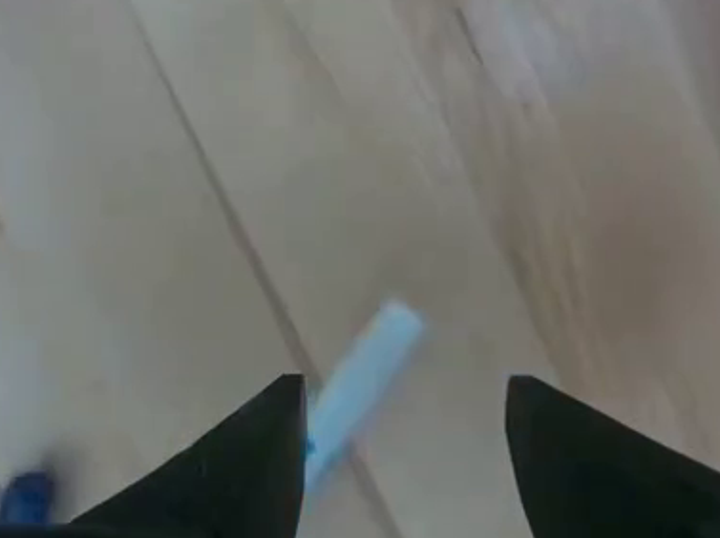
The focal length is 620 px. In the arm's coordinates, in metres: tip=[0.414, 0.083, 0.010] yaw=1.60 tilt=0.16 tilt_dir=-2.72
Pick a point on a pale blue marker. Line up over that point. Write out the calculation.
Pale blue marker: pixel (356, 386)
Going straight down, the gripper lands at: (403, 358)
Offset right in the picture ≈ -0.009 m
Offset up in the picture ≈ -0.006 m
Picture right, in the arm's axes = (cos(yaw), sin(yaw)) = (cos(1.60), sin(1.60)) = (-0.029, 1.000)
Picture up, in the arm's axes = (-sin(yaw), cos(yaw)) = (-1.000, -0.029)
Move = offset right × picture right + offset up × picture up = -0.009 × (-0.029, 1.000) + (-0.006) × (-1.000, -0.029) = (0.006, -0.009) m
Target = tip + move = (0.414, 0.083) + (0.006, -0.009) = (0.420, 0.074) m
Length of the move = √(0.006² + (-0.009)²) = 0.011 m
Lined up before moving (within 0.02 m)? 0.011 < 0.02, so yes
